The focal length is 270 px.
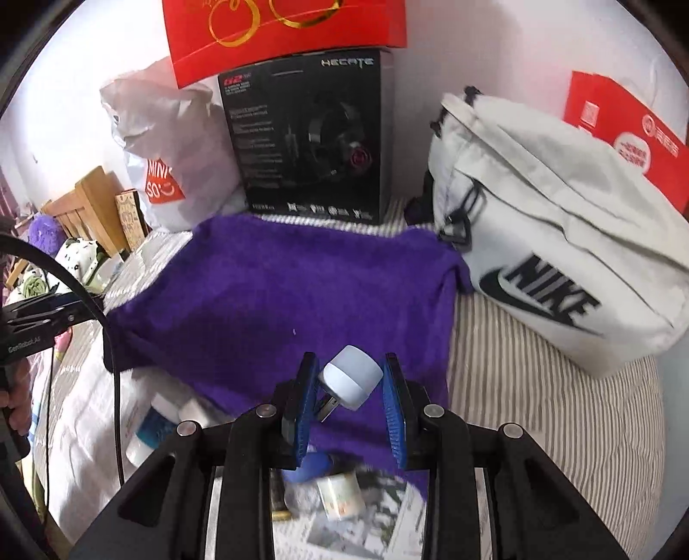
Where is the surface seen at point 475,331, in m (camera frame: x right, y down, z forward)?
(0.126, 0.038, 0.244)

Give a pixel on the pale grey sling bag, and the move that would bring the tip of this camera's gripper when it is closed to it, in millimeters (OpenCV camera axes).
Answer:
[555,258], offset (170, -66, 41)

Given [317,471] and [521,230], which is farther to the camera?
[521,230]

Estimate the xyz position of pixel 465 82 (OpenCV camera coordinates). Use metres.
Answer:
(0.153, -0.280, 0.244)

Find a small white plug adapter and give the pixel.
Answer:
(353, 377)

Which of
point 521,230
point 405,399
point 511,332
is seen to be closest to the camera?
point 405,399

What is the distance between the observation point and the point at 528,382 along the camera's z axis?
20.2 centimetres

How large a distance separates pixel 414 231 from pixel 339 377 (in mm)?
224

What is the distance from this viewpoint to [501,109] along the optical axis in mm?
167

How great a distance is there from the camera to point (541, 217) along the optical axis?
17.6 cm

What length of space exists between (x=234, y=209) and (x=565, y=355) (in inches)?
19.58

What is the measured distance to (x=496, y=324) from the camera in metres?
0.247

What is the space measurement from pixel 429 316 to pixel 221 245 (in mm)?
279

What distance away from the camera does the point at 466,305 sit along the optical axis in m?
0.266

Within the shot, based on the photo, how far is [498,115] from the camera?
6.48 inches

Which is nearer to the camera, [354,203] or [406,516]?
[406,516]

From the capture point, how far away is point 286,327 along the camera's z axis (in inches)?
9.91

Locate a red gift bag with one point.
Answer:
(283, 30)

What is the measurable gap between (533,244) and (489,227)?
0.043m

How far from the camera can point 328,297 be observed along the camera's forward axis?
272mm
